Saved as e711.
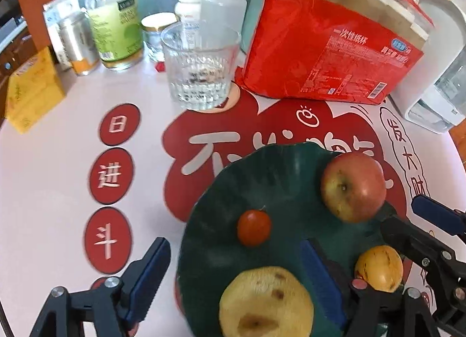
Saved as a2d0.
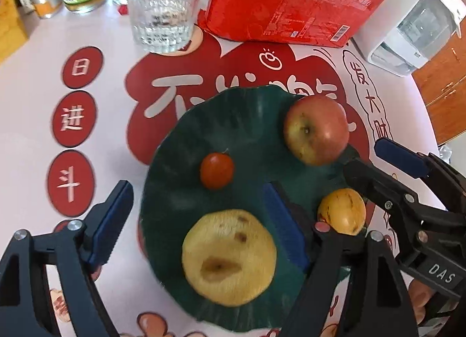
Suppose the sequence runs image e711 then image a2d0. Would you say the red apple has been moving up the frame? Yes
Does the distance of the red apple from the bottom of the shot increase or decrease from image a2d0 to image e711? Decrease
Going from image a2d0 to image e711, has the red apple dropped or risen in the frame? Dropped
